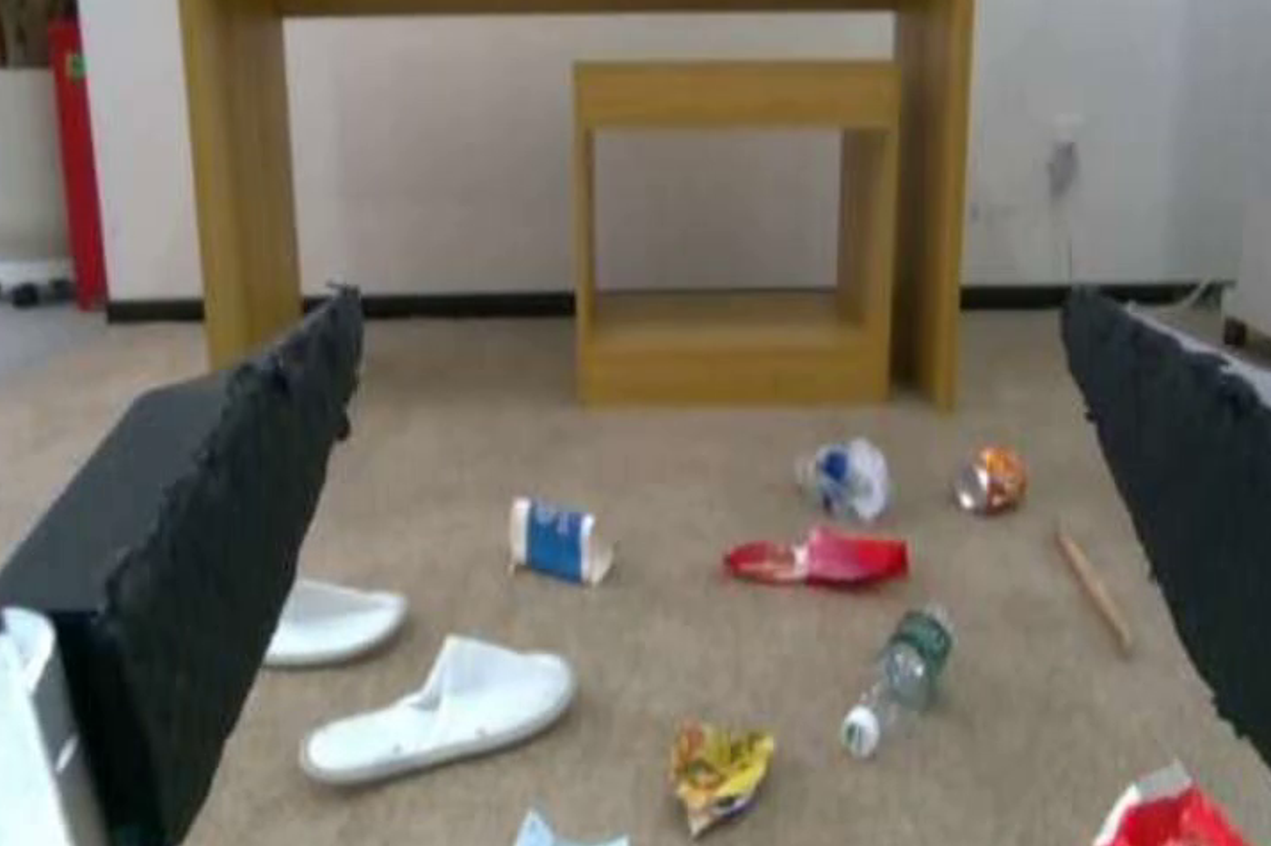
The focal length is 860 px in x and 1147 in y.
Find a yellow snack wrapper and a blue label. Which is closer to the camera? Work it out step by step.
Yellow snack wrapper: pixel (719, 768), depth ≈ 76.8 cm
Blue label: pixel (553, 528), depth ≈ 108.5 cm
Depths: 76.8 < 108.5
Closer: yellow snack wrapper
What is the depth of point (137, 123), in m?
2.080
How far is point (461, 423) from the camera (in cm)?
154.4
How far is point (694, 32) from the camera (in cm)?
211.6
